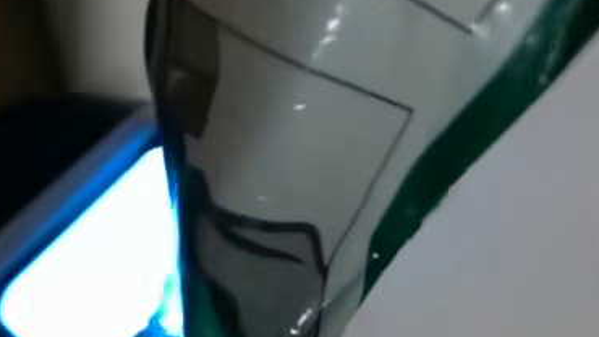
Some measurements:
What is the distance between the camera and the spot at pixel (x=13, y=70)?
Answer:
Approximately 8.3in.
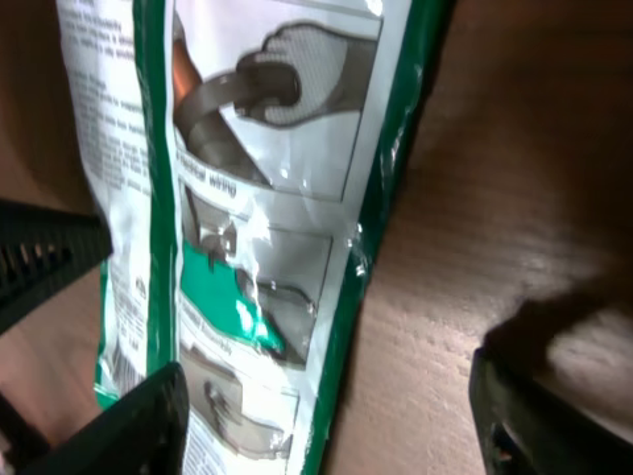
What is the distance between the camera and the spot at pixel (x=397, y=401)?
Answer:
Approximately 4.6in.
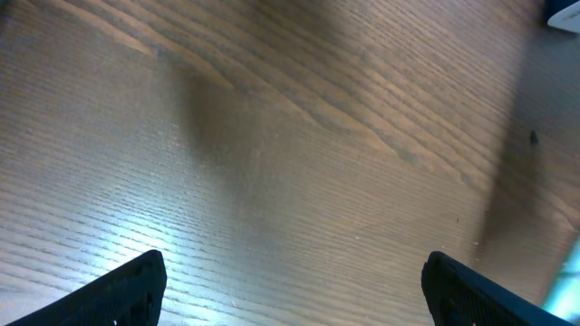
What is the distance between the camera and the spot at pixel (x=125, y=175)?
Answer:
Approximately 8.3in.
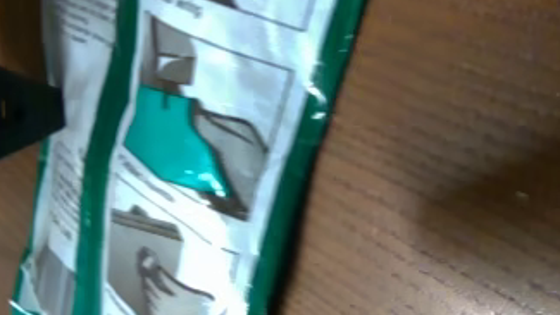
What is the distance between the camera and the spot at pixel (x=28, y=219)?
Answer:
Approximately 10.1in.
